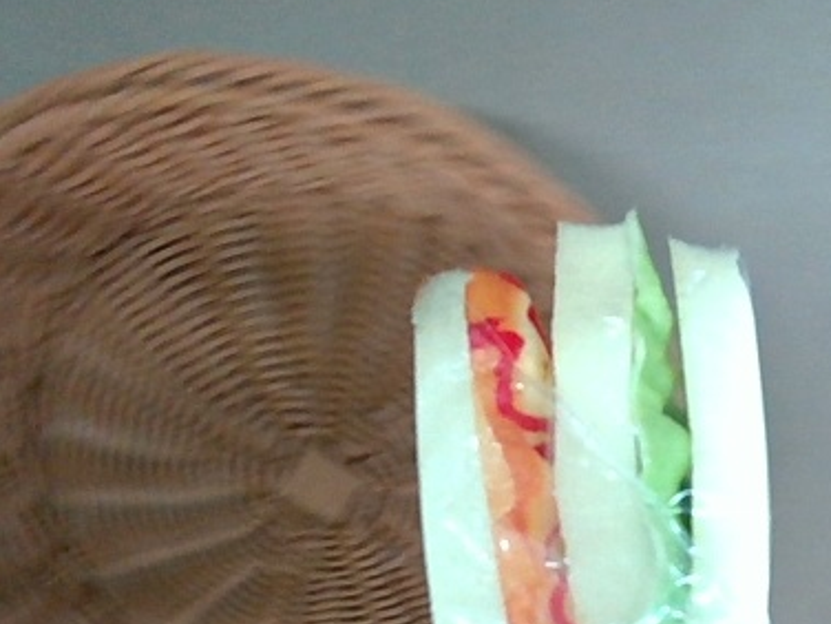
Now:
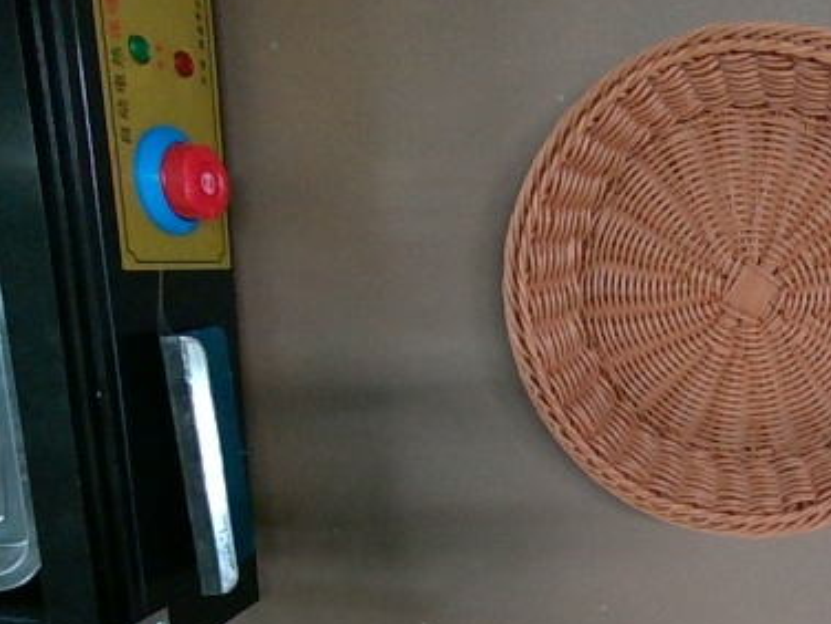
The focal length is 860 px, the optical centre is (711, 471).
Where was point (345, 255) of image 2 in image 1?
out of view
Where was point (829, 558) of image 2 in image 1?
out of view
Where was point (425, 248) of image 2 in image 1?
out of view
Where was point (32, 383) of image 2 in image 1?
out of view
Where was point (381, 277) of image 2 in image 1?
out of view
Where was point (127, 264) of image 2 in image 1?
out of view
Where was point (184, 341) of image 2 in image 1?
out of view
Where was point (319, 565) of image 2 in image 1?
out of view
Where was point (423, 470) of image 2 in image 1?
out of view
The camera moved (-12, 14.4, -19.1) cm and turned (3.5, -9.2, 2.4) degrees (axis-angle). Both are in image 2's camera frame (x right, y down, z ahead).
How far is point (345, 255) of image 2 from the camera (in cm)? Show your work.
Match in image 1: out of view, so can't triangulate
Depth by eye ≈ 56.1 cm
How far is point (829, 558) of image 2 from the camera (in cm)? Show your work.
Match in image 1: out of view, so can't triangulate
Depth by eye ≈ 59.8 cm
